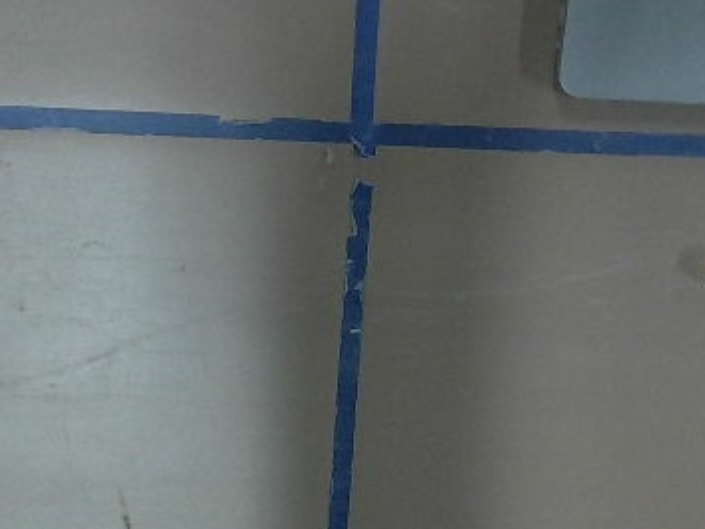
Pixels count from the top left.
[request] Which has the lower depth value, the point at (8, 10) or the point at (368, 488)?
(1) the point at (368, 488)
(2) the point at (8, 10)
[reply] 2
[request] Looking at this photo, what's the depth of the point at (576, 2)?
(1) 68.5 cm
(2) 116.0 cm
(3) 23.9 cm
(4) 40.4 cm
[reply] 4
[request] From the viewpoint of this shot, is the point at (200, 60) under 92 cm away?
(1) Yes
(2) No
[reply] 1
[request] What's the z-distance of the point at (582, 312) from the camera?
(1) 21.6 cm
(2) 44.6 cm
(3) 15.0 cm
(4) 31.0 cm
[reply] 2
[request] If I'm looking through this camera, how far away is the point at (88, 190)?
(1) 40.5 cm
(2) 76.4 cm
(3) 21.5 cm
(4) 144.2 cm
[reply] 1
